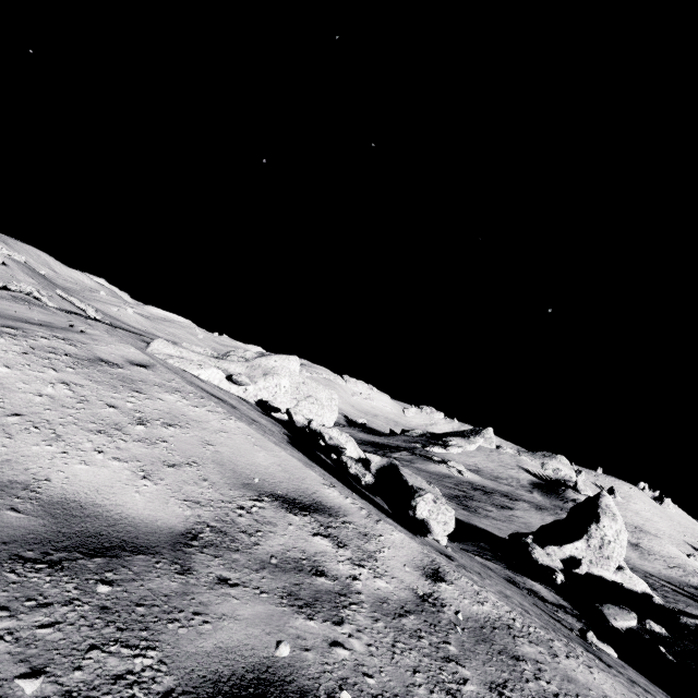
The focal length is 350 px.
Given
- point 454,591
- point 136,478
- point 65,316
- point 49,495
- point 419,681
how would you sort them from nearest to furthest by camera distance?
point 419,681, point 49,495, point 136,478, point 454,591, point 65,316

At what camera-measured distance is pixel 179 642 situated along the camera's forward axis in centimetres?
145

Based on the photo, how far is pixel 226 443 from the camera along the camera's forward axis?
366cm

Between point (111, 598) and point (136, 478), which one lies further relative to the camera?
point (136, 478)

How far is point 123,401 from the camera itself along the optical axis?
3.47m

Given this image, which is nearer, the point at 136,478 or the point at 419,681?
the point at 419,681

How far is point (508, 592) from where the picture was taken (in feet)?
16.7

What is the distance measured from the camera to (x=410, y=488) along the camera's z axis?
410cm

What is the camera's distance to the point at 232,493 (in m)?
2.93

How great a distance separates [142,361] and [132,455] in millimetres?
2218

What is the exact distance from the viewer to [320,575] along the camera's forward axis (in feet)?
8.29

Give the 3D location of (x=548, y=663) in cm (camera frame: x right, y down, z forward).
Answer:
(151, 239, 266)

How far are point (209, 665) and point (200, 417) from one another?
281 cm

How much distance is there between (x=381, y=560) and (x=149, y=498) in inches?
76.6

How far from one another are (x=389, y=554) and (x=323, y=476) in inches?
55.1

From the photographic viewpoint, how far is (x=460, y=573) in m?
3.60

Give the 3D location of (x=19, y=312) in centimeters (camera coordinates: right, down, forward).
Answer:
(-462, -51, 489)

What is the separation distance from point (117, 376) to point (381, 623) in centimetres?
356

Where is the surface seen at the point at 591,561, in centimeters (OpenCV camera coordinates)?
(900, 786, 1294)

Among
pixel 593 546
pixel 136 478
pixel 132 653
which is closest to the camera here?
pixel 132 653

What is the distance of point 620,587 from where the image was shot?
12.1 meters

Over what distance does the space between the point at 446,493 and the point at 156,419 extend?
40715 mm

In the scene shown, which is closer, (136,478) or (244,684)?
(244,684)
